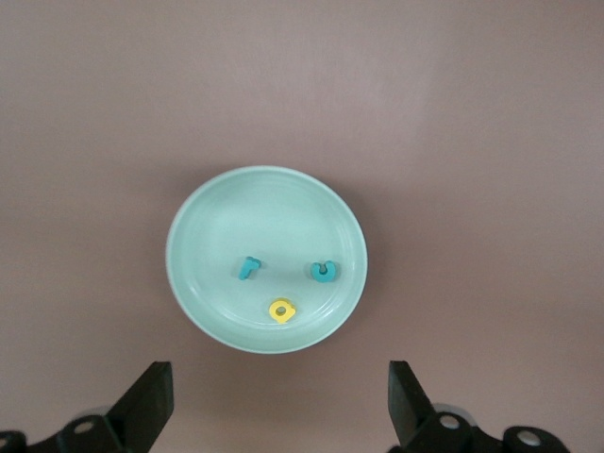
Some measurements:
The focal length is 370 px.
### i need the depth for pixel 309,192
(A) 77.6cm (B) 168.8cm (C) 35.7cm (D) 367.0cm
C

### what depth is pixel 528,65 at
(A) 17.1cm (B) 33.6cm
B

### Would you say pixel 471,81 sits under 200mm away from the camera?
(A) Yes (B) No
B

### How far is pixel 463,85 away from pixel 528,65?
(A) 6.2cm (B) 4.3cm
A

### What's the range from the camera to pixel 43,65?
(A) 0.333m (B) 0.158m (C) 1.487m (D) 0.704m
A

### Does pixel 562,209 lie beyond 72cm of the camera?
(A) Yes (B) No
B

